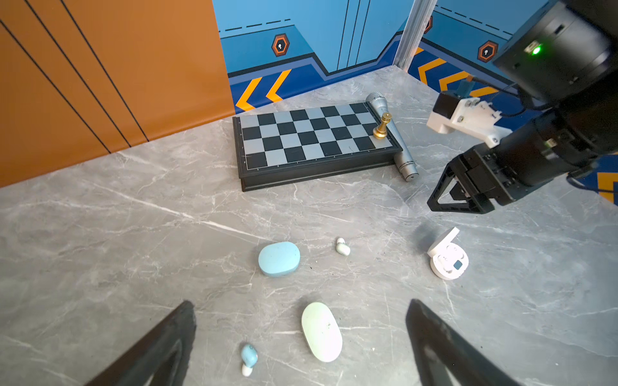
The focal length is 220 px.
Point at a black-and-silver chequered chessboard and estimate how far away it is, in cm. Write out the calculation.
Pixel: (299, 145)
Edge pixels: (237, 154), (391, 136)
Size in the image = √((391 - 237)² + (154 - 136)²) = 155 px
Real size ≈ 31.1 cm
Depth = focal length · real size / size in the image = 220 · 31.1 / 155 = 44.1 cm
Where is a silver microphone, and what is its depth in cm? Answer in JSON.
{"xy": [376, 99], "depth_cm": 50.7}
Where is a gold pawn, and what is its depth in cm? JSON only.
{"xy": [380, 130], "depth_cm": 43.1}
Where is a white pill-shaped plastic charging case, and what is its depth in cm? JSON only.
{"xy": [449, 258], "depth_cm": 33.6}
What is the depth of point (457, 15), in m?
0.583
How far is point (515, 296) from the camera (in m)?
0.316
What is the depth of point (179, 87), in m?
0.444
